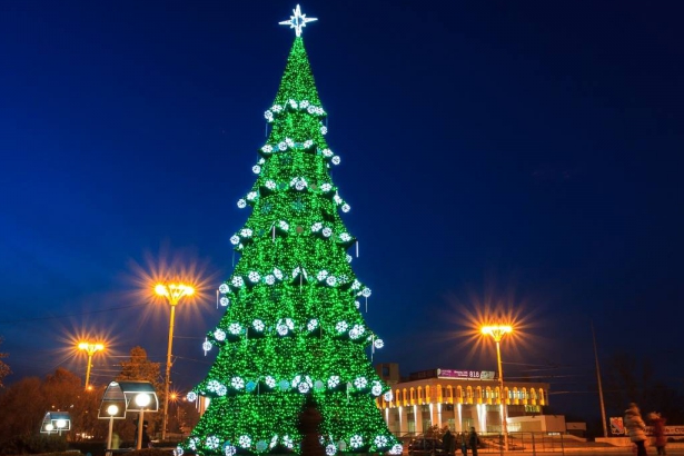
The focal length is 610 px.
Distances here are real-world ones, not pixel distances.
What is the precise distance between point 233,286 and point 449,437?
1262cm

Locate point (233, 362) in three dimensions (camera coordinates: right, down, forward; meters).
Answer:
(-4.33, 5.33, 24.14)

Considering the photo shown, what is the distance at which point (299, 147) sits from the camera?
27901 millimetres

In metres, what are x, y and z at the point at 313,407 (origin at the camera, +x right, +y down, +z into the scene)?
(-0.58, 3.61, 12.15)

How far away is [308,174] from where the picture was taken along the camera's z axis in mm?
27423

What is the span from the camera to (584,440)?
55586 mm

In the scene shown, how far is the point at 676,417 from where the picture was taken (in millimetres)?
73686

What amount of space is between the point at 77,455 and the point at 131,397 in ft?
8.21

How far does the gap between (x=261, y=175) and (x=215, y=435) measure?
1143cm

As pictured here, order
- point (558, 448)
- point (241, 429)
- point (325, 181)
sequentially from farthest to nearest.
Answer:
point (558, 448) → point (325, 181) → point (241, 429)

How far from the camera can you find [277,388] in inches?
920

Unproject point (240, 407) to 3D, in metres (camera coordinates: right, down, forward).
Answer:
(-3.89, 6.91, 23.31)

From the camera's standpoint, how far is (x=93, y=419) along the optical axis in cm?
5650

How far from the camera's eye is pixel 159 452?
1411cm

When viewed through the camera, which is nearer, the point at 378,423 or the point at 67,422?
the point at 378,423

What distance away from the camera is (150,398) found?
20.3 metres

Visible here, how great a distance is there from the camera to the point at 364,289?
88.2ft

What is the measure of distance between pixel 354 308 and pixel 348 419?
15.4 ft

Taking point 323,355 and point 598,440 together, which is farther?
point 598,440

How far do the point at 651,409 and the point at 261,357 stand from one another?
61239mm

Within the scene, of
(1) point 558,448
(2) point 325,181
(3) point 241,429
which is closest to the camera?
(3) point 241,429

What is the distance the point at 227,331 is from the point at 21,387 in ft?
159

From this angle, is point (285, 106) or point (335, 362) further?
point (285, 106)
